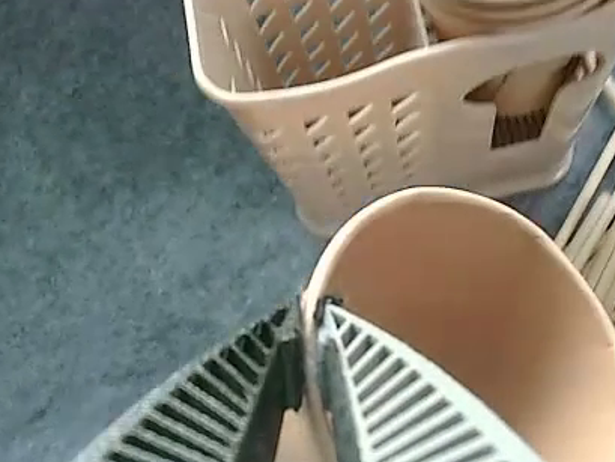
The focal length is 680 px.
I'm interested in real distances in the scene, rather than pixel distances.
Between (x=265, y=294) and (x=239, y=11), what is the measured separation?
5.82 inches

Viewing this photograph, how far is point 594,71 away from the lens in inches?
9.50

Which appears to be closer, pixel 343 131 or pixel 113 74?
pixel 343 131

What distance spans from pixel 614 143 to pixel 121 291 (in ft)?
0.873

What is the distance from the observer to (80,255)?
38.4cm

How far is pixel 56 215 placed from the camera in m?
0.394

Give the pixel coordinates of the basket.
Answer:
(310, 115)

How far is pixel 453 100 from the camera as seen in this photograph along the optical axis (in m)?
0.235

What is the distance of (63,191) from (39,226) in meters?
0.024

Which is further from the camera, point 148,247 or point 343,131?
point 148,247

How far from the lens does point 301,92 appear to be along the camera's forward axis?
0.211 m

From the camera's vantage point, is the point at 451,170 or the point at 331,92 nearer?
the point at 331,92

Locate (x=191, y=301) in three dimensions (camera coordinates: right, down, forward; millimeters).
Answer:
(-61, 37, 363)

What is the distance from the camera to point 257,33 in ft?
0.947

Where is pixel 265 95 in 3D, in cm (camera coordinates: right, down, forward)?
(-1.3, -4.2, 21.0)

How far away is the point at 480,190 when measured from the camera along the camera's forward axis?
0.339 meters

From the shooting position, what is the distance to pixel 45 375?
1.205ft

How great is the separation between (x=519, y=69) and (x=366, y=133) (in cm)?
5.8
